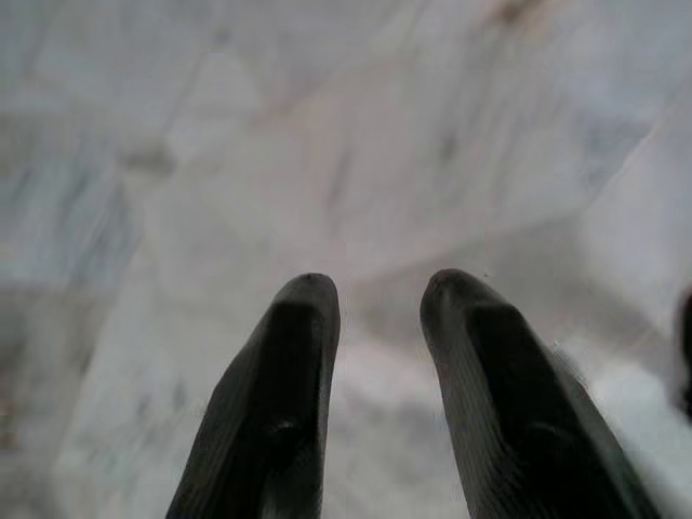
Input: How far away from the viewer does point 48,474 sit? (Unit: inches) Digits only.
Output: 33.0
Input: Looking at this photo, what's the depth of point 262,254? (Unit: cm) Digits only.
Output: 77.1
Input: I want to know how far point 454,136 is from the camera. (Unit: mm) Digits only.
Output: 682
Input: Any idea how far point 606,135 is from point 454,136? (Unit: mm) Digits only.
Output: 215
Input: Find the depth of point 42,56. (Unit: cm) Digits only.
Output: 85.3
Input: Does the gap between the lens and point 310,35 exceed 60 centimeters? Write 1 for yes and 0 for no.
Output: 1
